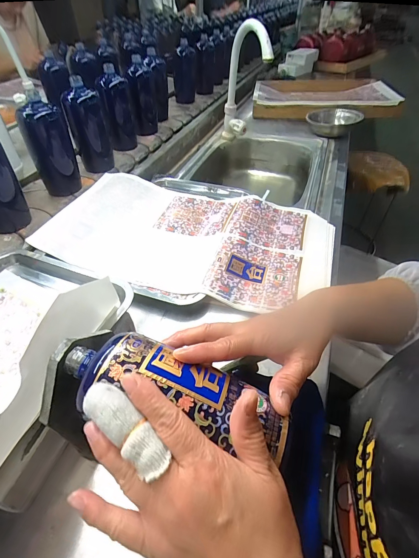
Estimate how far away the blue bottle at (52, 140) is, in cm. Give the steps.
Edges: (25, 83), (65, 196)
Real size ≈ 25.2 cm
Size in the image = sqrt((65 - 25)^2 + (196 - 83)^2) = 120 px
Focal length ≈ 290 px
Distance from the camera = focal length * real size / size in the image = 290 * 25.2 / 120 = 60.9 cm
